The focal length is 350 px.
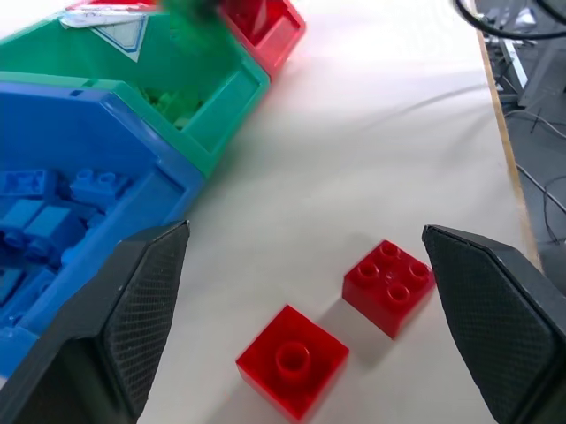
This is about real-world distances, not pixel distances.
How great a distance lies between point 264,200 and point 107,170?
98mm

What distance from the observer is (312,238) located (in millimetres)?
209

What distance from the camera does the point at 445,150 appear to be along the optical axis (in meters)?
0.25

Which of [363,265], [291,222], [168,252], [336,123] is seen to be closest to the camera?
[168,252]

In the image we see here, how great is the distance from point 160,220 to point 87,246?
36mm

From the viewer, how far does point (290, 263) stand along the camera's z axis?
199 millimetres

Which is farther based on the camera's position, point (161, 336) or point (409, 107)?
point (409, 107)

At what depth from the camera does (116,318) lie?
0.06 m

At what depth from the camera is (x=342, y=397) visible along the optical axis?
150 millimetres

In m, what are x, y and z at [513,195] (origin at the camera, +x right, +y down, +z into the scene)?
(0.147, -0.012, 0.220)

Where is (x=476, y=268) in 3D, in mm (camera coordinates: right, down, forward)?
(44, 12, 78)

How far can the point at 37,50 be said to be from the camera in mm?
264

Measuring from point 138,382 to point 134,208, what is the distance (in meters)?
0.11

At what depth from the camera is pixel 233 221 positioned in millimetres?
226

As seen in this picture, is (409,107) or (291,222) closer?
(291,222)

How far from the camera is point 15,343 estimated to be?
0.12 meters

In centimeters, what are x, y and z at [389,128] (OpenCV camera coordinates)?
(8.5, -6.8, 27.6)

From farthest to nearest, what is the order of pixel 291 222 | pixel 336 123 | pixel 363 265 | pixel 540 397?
pixel 336 123 → pixel 291 222 → pixel 363 265 → pixel 540 397

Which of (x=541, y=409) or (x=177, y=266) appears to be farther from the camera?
(x=177, y=266)

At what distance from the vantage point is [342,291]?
0.17m

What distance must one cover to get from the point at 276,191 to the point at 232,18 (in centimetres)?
14.5

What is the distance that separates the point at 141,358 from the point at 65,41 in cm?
30.9

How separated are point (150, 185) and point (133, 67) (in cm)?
18.0
